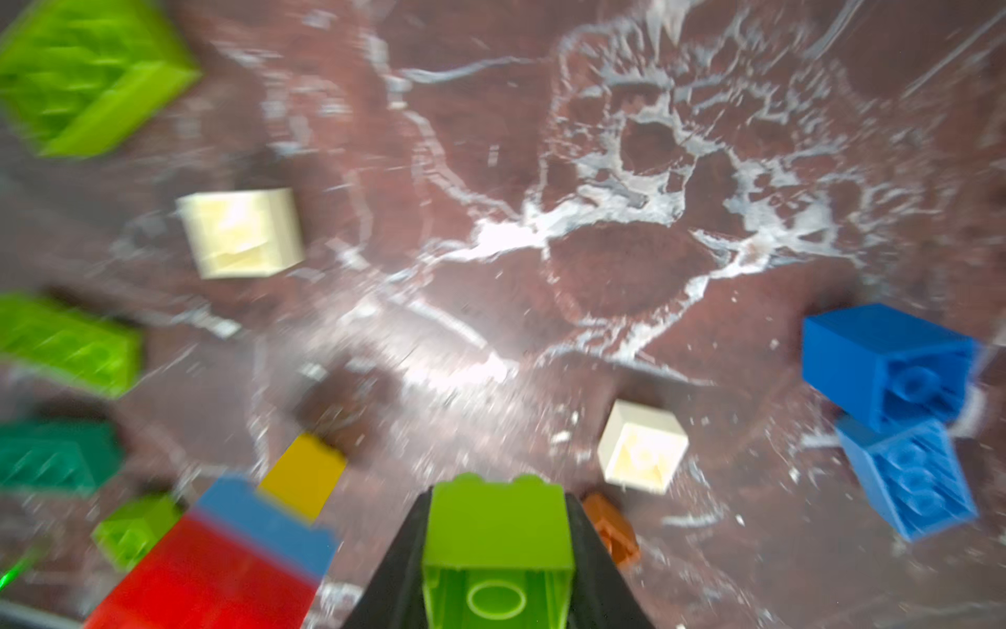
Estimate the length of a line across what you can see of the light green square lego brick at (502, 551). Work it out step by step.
Physical span: about 3.1 cm
Edge pixels: (423, 551), (572, 551)
Span in the image = 572 - 423 = 149 px
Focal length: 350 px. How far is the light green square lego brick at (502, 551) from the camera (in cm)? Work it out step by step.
Depth = focal length * physical span / span in the image = 350 * 3.1 / 149 = 7.3 cm
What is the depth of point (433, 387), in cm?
19.6
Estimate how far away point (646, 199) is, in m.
0.158
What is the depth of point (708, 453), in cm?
20.0
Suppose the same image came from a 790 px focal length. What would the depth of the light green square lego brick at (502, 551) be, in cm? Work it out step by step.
Depth = focal length * physical span / span in the image = 790 * 3.1 / 149 = 16.4 cm
